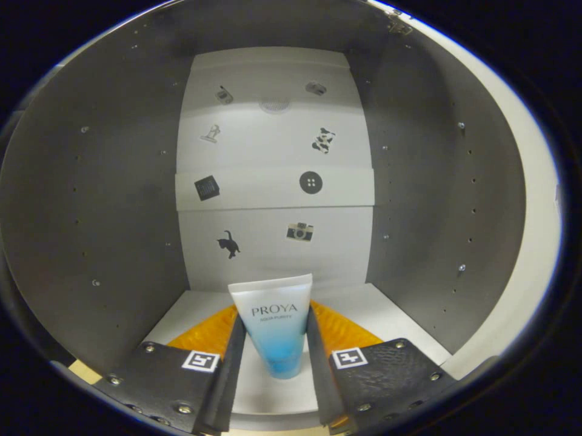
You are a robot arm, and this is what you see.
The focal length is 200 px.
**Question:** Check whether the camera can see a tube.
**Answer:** Yes

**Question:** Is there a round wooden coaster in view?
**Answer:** No

